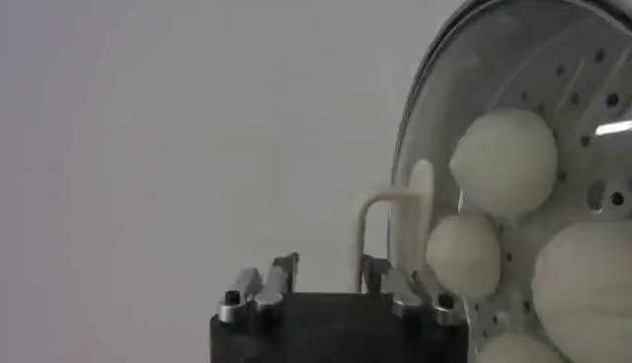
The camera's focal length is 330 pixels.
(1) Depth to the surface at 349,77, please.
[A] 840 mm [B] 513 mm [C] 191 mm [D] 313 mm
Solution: [B] 513 mm
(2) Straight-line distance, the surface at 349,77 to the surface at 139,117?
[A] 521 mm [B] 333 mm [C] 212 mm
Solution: [B] 333 mm
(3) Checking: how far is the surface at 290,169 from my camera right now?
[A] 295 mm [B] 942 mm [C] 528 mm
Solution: [C] 528 mm
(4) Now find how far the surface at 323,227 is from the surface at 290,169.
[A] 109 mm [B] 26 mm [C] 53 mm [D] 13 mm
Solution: [A] 109 mm
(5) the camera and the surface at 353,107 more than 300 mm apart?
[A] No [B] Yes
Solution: [B] Yes
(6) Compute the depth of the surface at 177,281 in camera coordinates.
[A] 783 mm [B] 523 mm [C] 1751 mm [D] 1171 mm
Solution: [B] 523 mm
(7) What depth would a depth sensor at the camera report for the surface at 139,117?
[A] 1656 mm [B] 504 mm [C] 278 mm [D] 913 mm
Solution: [B] 504 mm
